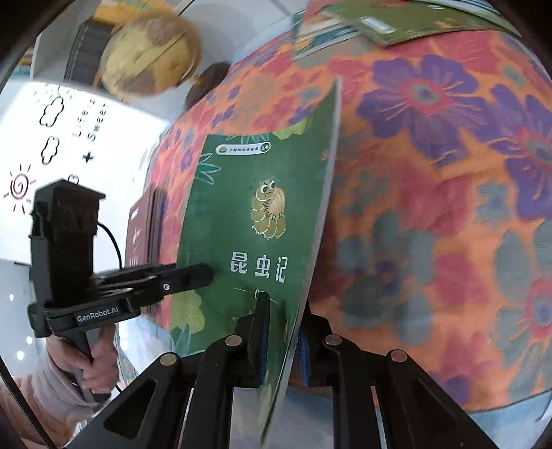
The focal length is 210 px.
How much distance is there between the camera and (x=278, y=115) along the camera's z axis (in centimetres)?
18.1

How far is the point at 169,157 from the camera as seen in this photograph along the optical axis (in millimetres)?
345

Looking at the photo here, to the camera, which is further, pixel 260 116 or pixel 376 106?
pixel 260 116

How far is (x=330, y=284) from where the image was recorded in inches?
5.16

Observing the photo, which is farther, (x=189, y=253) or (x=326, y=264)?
(x=189, y=253)

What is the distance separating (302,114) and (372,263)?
13.9 cm

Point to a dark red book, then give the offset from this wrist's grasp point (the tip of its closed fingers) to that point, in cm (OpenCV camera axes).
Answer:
(138, 228), offset (-25.7, -6.6, 20.1)

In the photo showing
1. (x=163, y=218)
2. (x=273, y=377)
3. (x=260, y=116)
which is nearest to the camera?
(x=273, y=377)

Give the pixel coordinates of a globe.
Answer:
(148, 59)

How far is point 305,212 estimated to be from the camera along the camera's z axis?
123 mm

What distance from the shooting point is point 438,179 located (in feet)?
0.306

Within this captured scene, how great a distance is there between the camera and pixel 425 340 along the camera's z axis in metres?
0.088

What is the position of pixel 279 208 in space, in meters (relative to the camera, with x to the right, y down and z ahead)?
(0.001, -0.024, 0.141)

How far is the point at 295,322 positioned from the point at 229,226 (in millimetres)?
94

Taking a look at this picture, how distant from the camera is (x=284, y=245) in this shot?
0.132 meters

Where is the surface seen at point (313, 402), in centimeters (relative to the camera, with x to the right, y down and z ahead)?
(2.7, 11.8, 12.5)

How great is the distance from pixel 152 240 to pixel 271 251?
0.263 m

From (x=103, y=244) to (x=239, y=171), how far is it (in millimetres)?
1276

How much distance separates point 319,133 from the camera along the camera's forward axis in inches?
4.84
